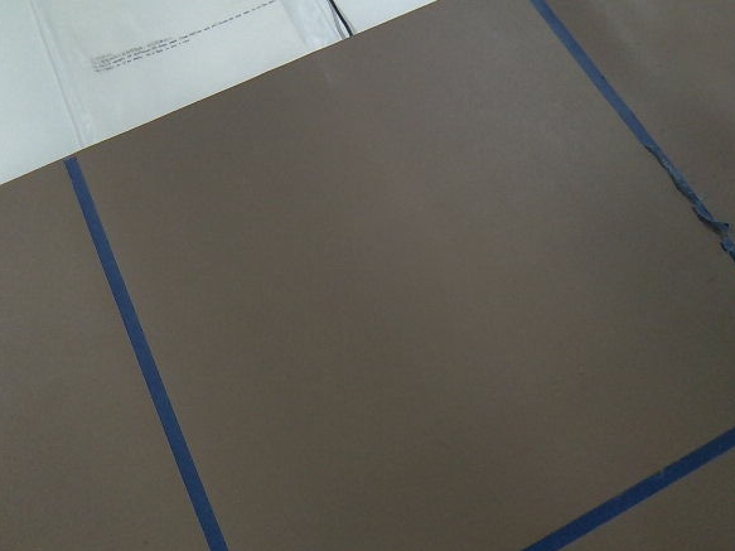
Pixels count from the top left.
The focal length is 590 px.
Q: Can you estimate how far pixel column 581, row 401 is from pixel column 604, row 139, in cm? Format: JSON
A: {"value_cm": 20}
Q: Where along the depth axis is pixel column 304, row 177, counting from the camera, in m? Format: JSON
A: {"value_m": 0.45}
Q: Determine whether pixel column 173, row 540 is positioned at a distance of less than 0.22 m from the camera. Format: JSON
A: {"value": false}
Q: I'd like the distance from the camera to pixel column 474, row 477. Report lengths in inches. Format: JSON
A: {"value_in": 15}
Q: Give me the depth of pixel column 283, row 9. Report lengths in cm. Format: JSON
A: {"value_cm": 63}
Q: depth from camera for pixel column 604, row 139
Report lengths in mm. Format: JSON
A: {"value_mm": 453}
